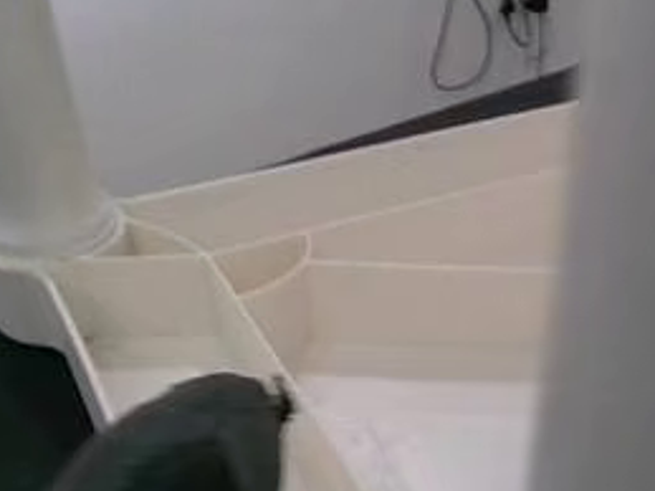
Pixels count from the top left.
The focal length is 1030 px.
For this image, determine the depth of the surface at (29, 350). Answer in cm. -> Roughly 36.1cm.
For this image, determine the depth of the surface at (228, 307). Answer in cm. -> Roughly 32.7cm.
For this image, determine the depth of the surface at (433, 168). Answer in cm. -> Roughly 39.6cm.
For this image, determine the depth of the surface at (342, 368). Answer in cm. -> Roughly 33.8cm.
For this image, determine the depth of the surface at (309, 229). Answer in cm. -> Roughly 37.4cm.
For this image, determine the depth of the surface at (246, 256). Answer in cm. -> Roughly 35.7cm.
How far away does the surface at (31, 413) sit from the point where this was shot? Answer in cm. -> Roughly 33.4cm.
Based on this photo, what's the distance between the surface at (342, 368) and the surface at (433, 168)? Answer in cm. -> Roughly 9.8cm.
